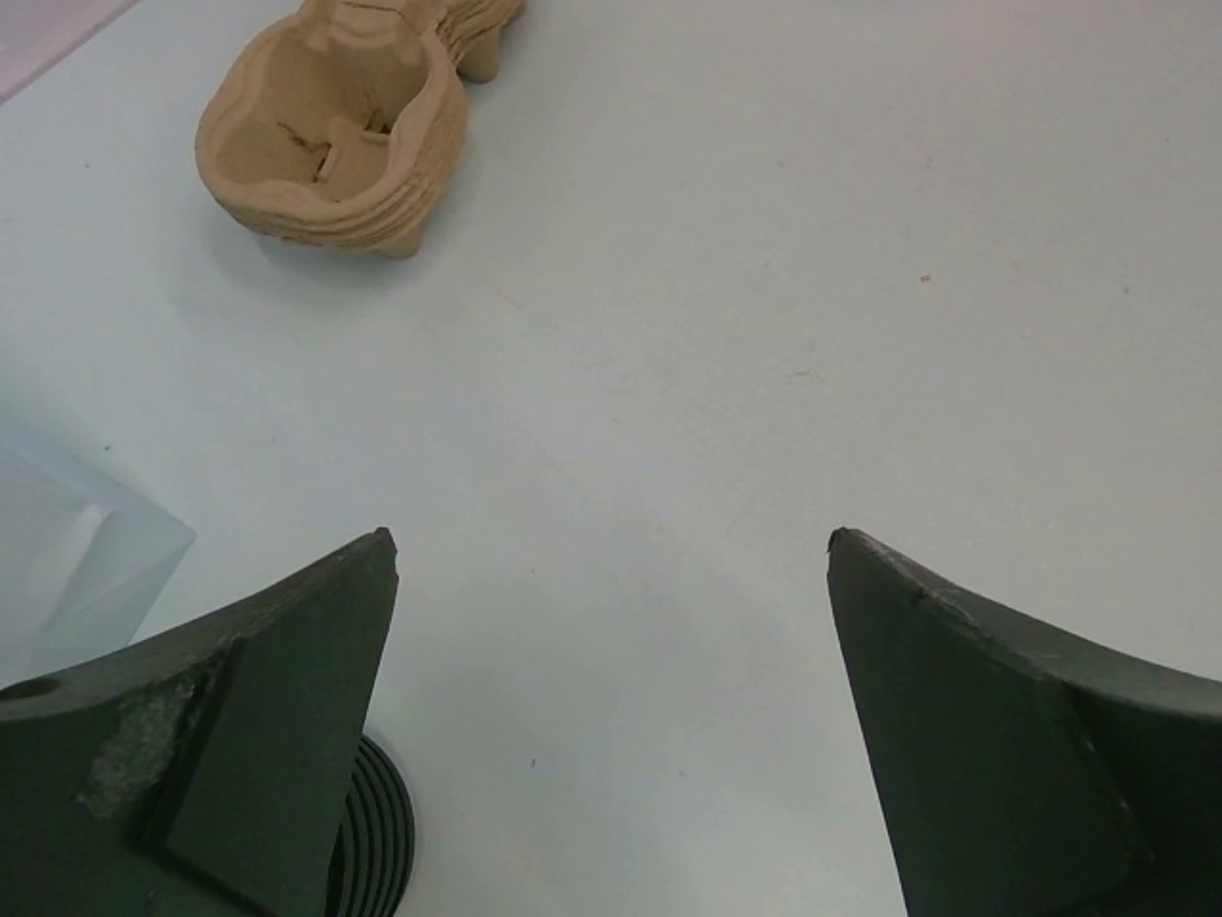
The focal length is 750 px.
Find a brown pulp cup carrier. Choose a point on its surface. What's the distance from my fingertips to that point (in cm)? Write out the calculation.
Where the fingertips would meet: at (608, 553), depth ≈ 14.9 cm
Brown pulp cup carrier: at (333, 128), depth ≈ 35.6 cm
Ahead = object depth − fingertip depth = 35.6 − 14.9 = 20.7 cm
Right of the fingertips ≈ -13.5 cm
Down from the fingertips ≈ -17.9 cm
Total distance = √(ahead² + right² + down²) = √(20.7² + (-13.5)² + (-17.9)²) = 30.5 cm
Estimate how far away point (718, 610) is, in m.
0.289
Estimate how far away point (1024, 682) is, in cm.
7.9
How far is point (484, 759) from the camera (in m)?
0.284
